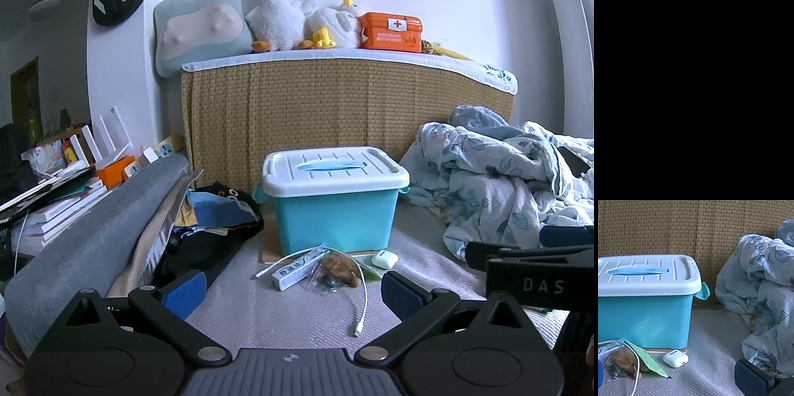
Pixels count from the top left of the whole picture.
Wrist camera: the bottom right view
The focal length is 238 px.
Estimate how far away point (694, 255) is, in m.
0.74
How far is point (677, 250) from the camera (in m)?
0.74
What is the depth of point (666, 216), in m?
0.70
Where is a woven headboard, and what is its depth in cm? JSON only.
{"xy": [693, 229], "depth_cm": 71.4}
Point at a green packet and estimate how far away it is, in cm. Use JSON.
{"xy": [649, 360], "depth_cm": 45.7}
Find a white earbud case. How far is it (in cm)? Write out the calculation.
Location: (676, 358)
Opposite edges: (665, 363), (686, 354)
Span in the image = √((686 - 665)² + (363 - 354)²) = 23 px
Actual span ≈ 4.6 cm
Depth = focal length × actual span / span in the image = 238 × 4.6 / 23 = 47.6 cm
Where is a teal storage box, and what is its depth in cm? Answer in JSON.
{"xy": [638, 312], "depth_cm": 46.8}
